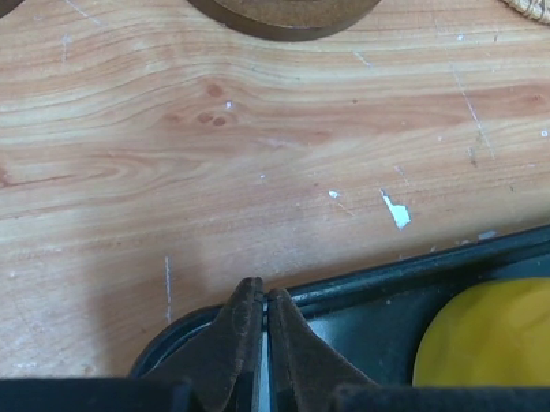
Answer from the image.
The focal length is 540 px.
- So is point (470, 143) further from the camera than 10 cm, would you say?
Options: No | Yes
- Yes
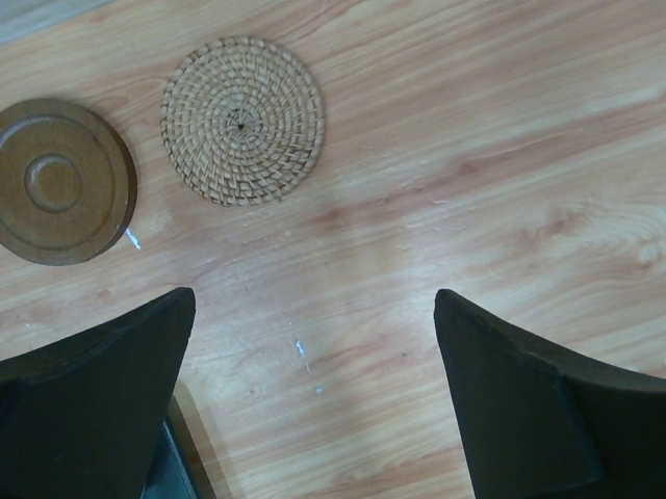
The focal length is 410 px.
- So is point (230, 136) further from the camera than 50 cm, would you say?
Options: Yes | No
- No
